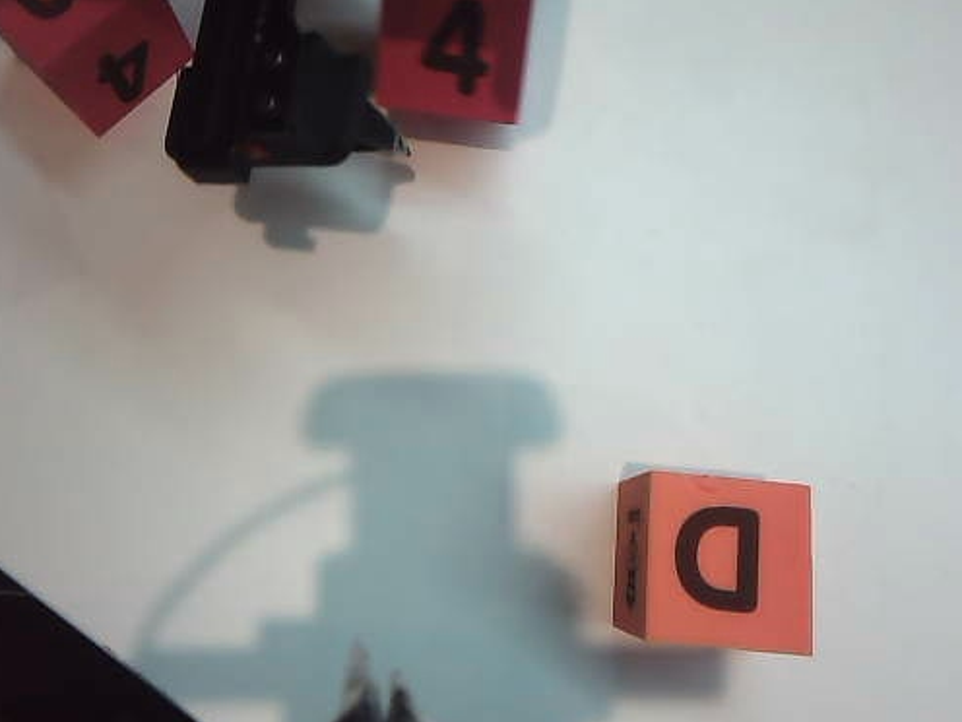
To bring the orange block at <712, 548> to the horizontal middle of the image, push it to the left.
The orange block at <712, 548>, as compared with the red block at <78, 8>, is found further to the right in the image.
